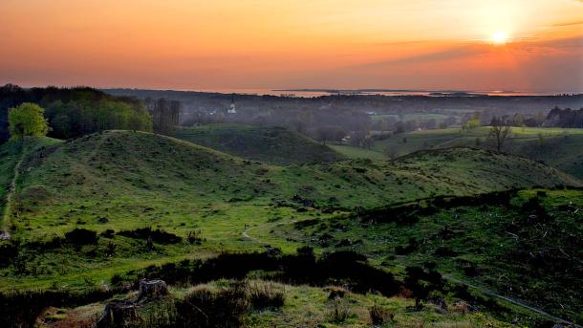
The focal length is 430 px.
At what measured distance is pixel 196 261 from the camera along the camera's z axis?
27.6 meters

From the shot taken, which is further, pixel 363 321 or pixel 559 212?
pixel 559 212

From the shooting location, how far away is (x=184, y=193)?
65.0 m

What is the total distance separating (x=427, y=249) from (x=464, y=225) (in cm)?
455

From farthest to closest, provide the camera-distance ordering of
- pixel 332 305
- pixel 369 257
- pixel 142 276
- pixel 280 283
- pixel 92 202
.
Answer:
pixel 92 202 > pixel 369 257 > pixel 142 276 > pixel 280 283 > pixel 332 305

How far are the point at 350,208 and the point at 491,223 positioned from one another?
2755 centimetres

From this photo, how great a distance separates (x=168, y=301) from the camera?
616 inches

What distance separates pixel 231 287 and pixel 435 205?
25.7 meters

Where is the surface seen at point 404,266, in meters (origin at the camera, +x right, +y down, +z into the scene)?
(7.16, 6.47, 26.95)

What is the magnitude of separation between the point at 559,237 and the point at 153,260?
2681 centimetres

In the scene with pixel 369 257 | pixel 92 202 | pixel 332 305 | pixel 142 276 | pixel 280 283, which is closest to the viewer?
pixel 332 305

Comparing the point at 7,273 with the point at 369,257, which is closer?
the point at 7,273

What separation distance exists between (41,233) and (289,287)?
980 inches

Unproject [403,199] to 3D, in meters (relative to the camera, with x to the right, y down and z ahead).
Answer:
(17.64, 5.56, 66.94)

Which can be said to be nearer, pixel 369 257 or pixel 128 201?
pixel 369 257

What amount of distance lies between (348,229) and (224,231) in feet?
41.1

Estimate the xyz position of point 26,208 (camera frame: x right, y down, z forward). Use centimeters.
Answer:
(-2842, 481, 4566)

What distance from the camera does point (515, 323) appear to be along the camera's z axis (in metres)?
17.9

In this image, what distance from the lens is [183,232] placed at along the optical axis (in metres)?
39.7

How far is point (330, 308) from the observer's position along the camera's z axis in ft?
52.7

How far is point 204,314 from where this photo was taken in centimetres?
1357

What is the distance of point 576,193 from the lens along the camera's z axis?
113 ft

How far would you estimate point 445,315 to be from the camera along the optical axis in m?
16.7
